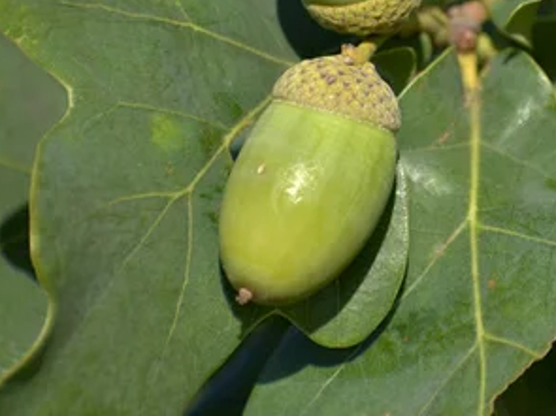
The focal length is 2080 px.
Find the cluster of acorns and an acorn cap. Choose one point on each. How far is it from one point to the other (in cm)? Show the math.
Cluster of acorns: pixel (340, 95), depth ≈ 22.2 cm
Acorn cap: pixel (342, 89), depth ≈ 22.3 cm
Difference in the image plane ≈ 0.1 cm
Depth difference = 22.3 - 22.2 = 0.1 cm
Total distance = √(difference in the image plane² + depth difference²) = √(0.1² + 0.1²) = 0.1 cm
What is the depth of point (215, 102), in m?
0.226
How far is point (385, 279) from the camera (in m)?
0.224
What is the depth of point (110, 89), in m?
0.220
